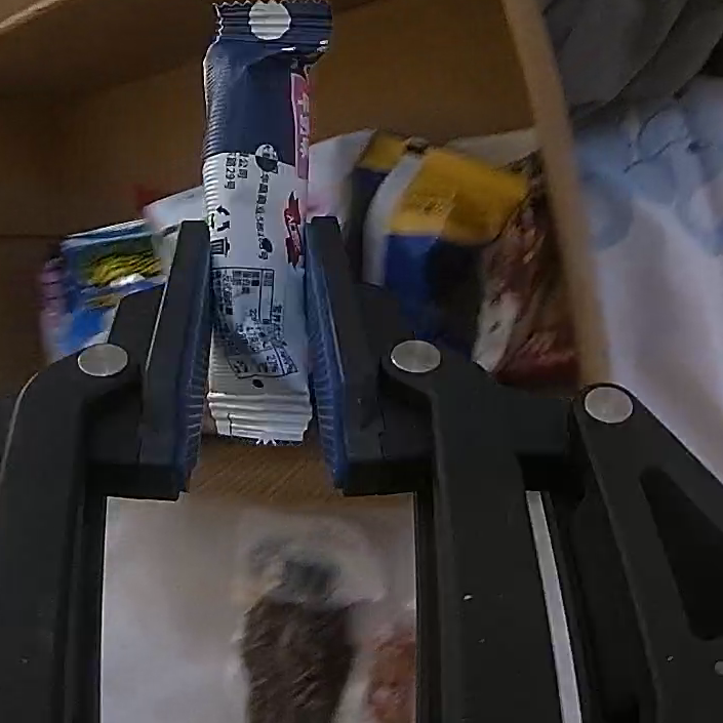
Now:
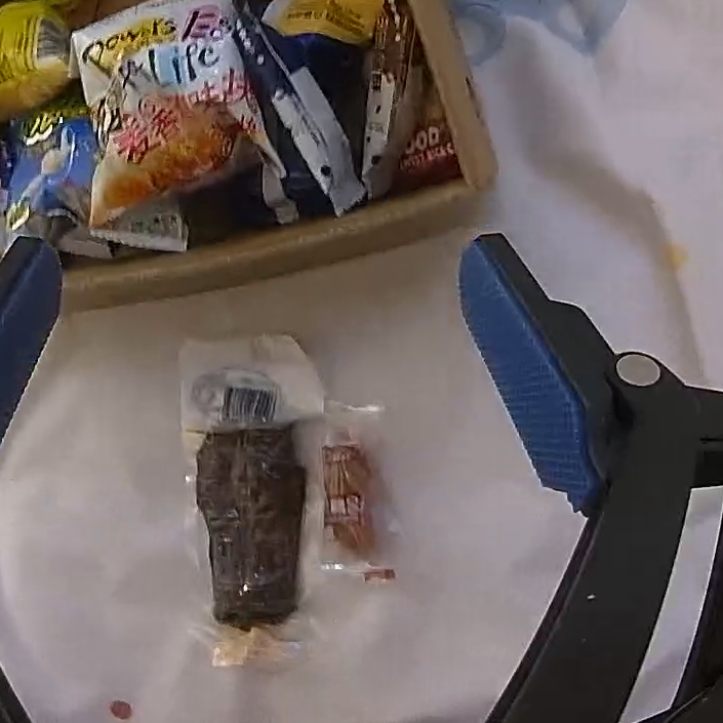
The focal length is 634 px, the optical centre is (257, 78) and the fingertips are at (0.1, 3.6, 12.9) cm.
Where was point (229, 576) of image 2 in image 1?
out of view
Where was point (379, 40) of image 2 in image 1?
[505, 245]
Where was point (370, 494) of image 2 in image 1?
[413, 680]
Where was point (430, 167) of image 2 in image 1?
[534, 370]
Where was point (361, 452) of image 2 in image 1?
[412, 647]
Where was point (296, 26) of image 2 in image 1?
[414, 222]
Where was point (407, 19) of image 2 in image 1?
[545, 234]
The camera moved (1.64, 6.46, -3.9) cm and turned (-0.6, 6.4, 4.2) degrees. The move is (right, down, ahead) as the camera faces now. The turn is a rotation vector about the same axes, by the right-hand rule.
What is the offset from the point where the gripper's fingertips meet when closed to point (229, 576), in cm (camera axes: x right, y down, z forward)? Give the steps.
In image 1: out of view, so can't triangulate
Estimated depth: about 19.8 cm
Right of the camera: about -1.2 cm
Down from the camera: about 20.2 cm
Offset = (right, down, depth) - fingertips = (-1.2, 20.2, 19.8) - (0.1, 3.6, 12.9) = (-1.3, 16.6, 6.9) cm
Would the fingertips close on that exact spot? no
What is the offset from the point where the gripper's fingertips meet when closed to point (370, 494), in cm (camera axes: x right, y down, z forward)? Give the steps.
In image 1: (413, 680)
Lens distortion: too large to triangulate
Estimated depth: about 20.1 cm
Right of the camera: about 4.3 cm
Down from the camera: about 15.9 cm
Offset = (right, down, depth) - fingertips = (4.3, 15.9, 20.1) - (0.1, 3.6, 12.9) = (4.2, 12.3, 7.2) cm
Would the fingertips close on that exact spot? no
